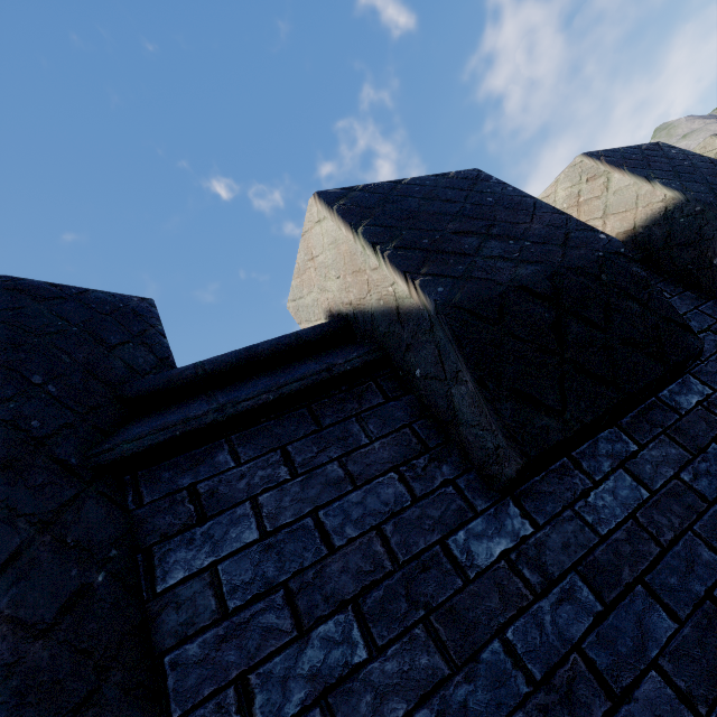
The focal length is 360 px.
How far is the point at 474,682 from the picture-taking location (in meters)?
1.05

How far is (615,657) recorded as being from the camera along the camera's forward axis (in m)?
1.12

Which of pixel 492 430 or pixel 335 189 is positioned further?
pixel 335 189

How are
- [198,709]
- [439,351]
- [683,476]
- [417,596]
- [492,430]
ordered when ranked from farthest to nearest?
[683,476] > [439,351] > [492,430] > [417,596] > [198,709]

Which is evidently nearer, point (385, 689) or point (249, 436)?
point (385, 689)

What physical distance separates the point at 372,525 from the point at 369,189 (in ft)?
6.00

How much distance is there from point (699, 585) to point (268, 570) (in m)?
1.53

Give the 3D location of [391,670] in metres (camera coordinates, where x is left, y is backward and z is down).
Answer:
(-0.10, -1.05, 0.92)

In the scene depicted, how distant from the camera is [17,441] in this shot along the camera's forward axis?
3.93 feet

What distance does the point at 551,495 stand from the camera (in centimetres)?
147

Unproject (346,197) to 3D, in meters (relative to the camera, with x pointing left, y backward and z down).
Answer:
(0.07, -2.04, -0.92)

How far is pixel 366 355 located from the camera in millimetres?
1804

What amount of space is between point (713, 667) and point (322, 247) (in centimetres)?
233

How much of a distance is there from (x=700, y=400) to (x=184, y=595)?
256 centimetres

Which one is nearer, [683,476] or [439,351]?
[439,351]

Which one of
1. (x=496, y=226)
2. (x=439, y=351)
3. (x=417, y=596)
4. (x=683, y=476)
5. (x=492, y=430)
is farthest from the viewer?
(x=496, y=226)

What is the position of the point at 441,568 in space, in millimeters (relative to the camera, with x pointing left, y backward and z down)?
(-291, -1251, 733)

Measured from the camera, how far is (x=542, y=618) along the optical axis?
1.17 meters

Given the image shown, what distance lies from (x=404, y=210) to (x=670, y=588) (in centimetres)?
199

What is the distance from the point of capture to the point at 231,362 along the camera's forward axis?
1837 millimetres

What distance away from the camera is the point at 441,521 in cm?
136

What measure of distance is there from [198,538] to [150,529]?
0.17 meters

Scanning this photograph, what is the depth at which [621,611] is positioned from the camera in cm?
121
